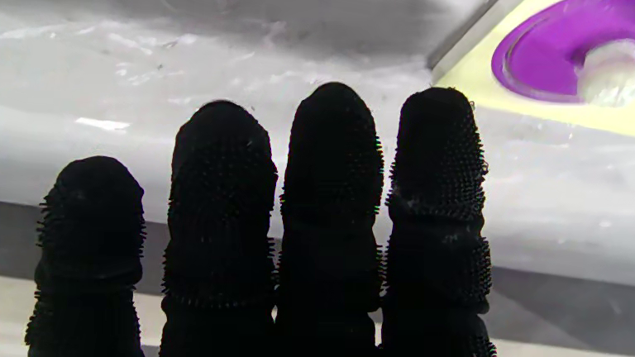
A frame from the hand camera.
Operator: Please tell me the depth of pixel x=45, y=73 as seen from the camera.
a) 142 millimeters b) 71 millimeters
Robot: a
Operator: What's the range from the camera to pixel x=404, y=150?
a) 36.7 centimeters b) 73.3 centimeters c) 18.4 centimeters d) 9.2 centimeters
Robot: d
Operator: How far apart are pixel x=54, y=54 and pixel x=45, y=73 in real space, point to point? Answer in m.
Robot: 0.016 meters.
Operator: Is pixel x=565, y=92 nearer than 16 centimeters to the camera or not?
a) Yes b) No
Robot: a
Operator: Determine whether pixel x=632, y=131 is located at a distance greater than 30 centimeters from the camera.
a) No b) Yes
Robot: a
